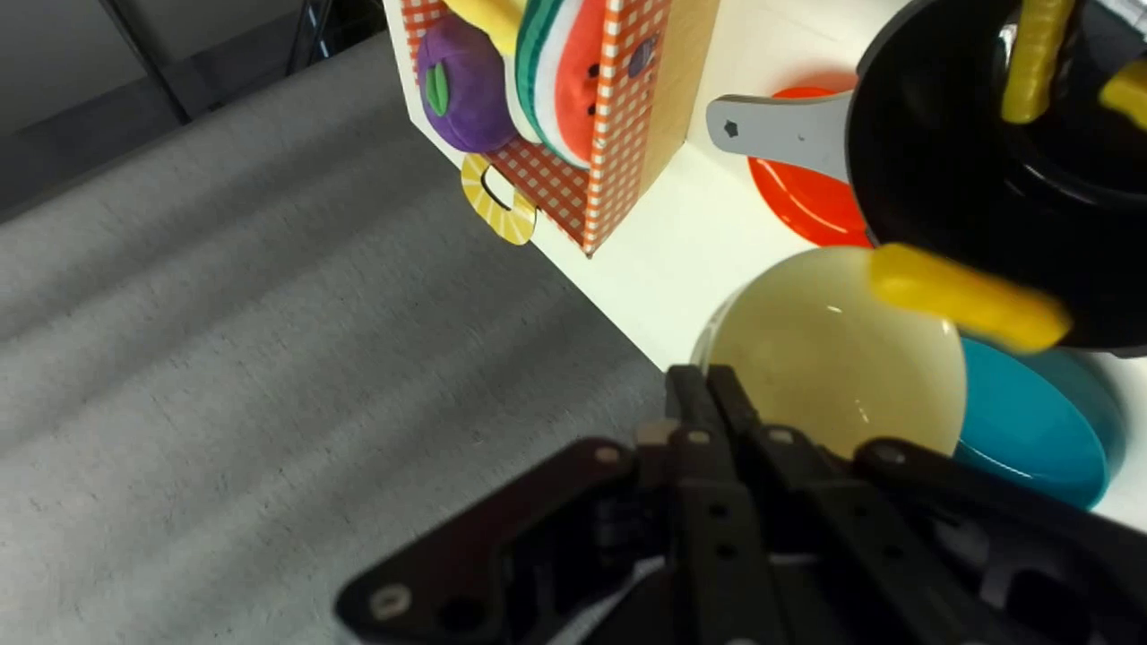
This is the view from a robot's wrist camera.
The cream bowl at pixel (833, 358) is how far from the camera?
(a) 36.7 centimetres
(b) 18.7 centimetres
b
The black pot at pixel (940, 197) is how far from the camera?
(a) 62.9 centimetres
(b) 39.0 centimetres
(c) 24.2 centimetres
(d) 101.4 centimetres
c
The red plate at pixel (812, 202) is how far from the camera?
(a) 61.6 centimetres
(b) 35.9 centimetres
b
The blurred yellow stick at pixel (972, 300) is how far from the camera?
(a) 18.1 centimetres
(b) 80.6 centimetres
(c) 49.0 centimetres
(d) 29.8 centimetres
a
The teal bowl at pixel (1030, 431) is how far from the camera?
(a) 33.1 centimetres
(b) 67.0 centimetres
a
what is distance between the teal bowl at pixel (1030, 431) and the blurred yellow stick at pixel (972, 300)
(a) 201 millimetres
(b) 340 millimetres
a
